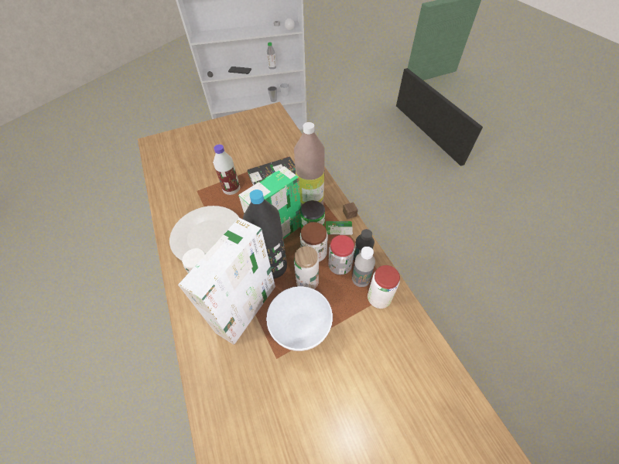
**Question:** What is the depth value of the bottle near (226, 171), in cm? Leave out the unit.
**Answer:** 103.4

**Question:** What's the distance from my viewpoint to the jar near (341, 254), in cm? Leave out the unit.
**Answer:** 83.4

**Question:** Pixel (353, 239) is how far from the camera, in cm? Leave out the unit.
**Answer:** 99.6

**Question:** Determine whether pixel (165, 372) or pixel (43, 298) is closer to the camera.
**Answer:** pixel (165, 372)

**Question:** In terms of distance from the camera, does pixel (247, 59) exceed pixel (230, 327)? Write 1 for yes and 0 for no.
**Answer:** 1

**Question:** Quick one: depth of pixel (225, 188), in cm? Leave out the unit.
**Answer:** 109.7

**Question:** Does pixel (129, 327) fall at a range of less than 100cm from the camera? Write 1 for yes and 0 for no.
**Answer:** 0

